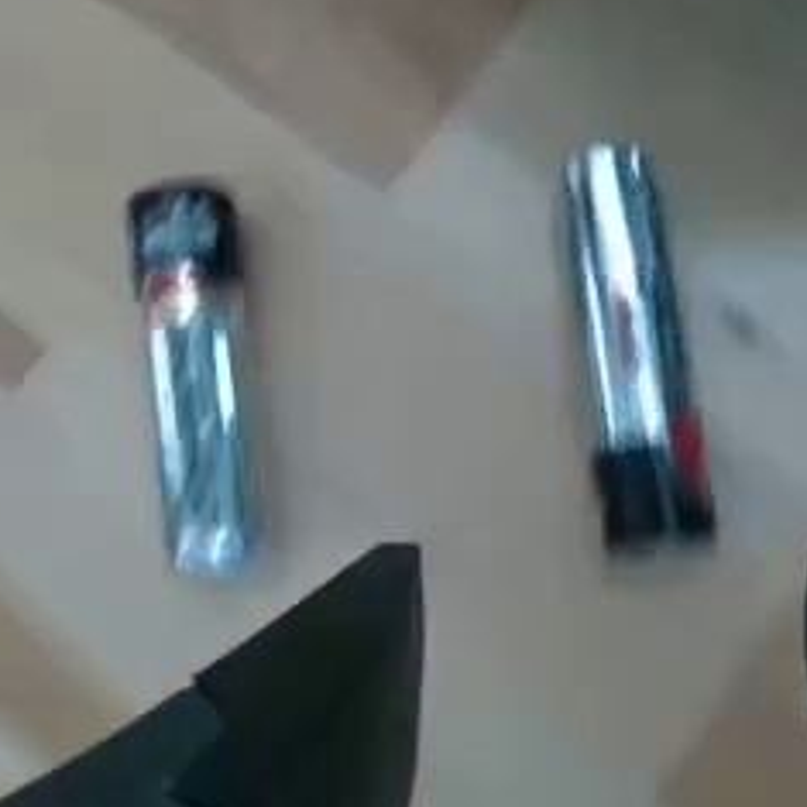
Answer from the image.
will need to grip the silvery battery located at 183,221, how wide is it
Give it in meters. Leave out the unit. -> 0.012
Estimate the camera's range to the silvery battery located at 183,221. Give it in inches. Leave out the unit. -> 5.8
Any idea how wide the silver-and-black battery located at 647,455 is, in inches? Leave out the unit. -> 0.5
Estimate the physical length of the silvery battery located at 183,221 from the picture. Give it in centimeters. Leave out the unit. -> 5.2
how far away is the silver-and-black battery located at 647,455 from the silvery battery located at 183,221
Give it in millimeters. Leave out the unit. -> 67
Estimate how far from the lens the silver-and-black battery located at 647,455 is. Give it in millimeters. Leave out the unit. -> 137
